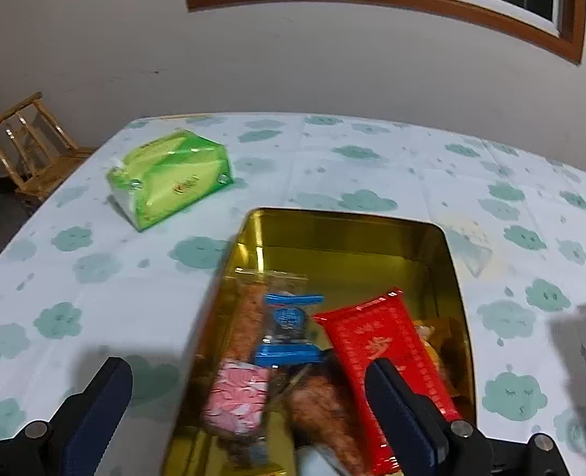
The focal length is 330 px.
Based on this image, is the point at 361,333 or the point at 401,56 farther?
the point at 401,56

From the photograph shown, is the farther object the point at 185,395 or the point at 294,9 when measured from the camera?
the point at 294,9

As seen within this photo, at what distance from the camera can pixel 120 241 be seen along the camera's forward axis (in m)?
0.332

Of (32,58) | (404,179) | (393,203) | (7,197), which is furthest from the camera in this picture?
(7,197)

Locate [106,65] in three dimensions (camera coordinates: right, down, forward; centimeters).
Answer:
(-76.7, -78.3, 111.8)

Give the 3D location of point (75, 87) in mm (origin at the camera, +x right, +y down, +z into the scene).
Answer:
(-980, -752, 1182)

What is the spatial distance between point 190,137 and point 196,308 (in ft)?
0.705

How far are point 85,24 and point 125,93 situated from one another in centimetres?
40.8

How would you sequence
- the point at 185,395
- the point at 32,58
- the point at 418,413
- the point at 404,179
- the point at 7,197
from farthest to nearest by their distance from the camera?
the point at 7,197 > the point at 32,58 > the point at 404,179 > the point at 185,395 > the point at 418,413

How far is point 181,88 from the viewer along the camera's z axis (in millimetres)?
1181

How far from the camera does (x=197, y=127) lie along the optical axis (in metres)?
0.554

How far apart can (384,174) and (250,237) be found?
227 millimetres

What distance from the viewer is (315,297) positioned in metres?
0.237

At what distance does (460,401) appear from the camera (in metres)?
0.174

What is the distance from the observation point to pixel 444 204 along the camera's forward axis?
0.377m

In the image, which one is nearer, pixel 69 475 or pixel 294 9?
pixel 69 475

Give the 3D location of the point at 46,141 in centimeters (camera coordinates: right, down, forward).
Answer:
(-122.8, -54.1, 128.4)

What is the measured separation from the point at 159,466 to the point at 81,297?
0.190 metres

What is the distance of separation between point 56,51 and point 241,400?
66.95 inches

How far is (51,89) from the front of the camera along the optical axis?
1186mm

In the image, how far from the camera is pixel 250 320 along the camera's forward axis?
235 mm

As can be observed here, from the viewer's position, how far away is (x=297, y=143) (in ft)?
1.594

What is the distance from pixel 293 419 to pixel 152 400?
0.363 feet
